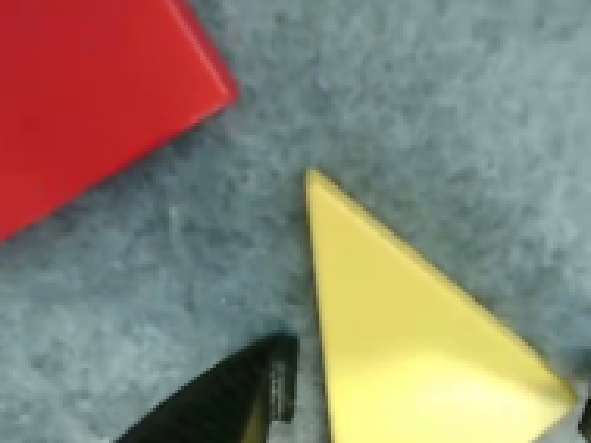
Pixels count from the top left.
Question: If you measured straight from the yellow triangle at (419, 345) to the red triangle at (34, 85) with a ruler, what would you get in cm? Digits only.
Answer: 8.0

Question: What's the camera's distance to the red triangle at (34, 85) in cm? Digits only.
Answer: 9.3

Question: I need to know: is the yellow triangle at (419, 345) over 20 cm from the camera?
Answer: no

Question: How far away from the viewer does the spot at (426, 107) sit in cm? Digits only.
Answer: 9.8

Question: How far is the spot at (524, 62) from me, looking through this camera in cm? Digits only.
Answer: 9.4

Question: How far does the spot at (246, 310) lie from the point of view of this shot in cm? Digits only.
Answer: 11.5

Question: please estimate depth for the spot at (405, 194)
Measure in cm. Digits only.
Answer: 10.3

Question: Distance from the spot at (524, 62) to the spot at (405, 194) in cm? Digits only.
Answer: 3.0

